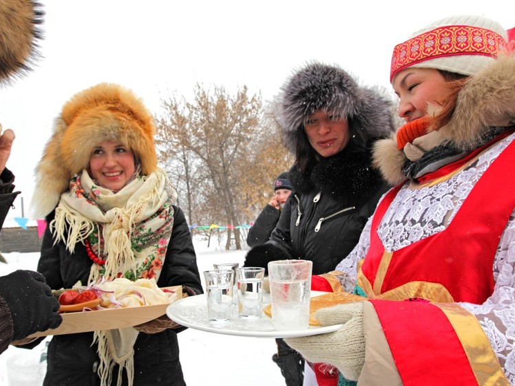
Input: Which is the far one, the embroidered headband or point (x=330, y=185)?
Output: point (x=330, y=185)
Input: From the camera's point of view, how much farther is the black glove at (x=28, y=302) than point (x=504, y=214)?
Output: 16.7 cm
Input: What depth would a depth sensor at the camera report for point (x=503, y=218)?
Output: 68.1 cm
